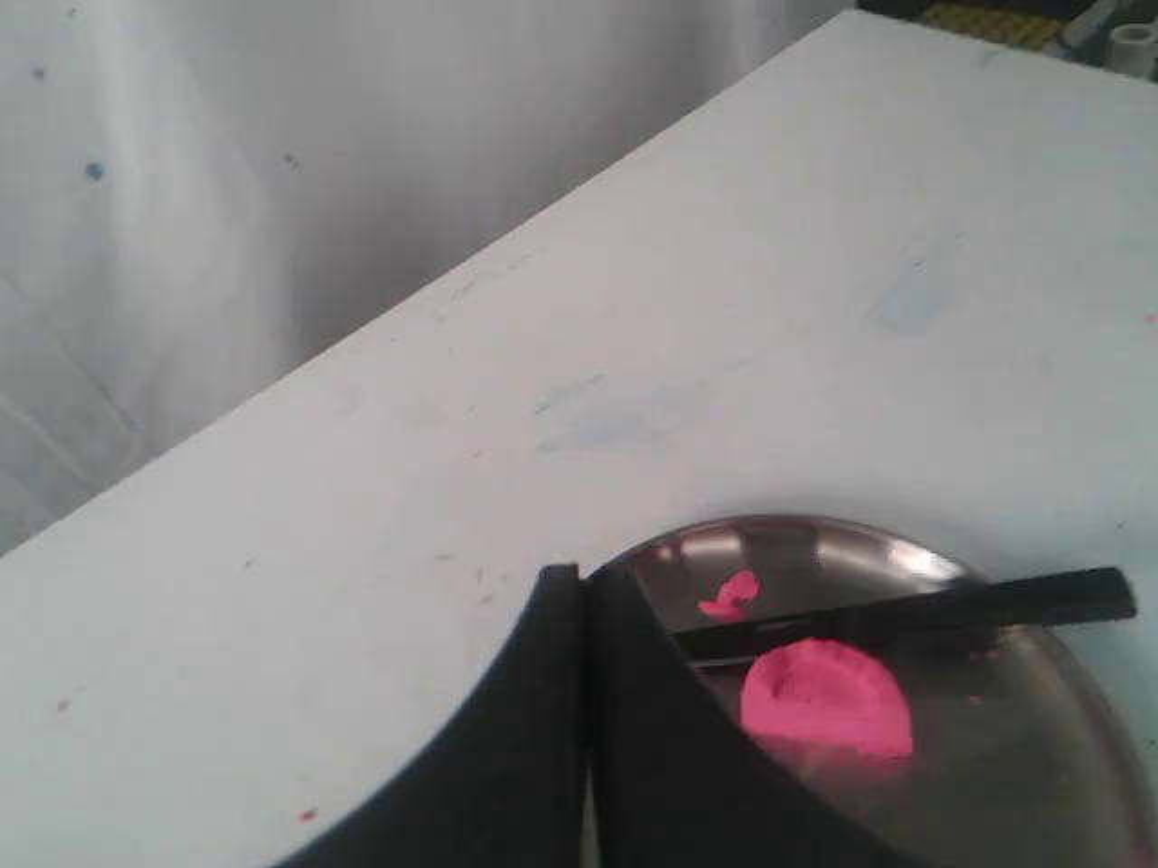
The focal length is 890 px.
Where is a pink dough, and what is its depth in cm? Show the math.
Position in the image: (818, 691)
Endpoints: (823, 743), (840, 645)
Apparent size = √((840 - 823)² + (743 - 645)²) = 99 px
Actual size ≈ 4.1 cm
Depth = focal length · actual size / apparent size = 890 · 4.1 / 99 = 36.9 cm
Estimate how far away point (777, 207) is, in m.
0.664
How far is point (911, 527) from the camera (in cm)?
44.3
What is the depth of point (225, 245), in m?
0.636
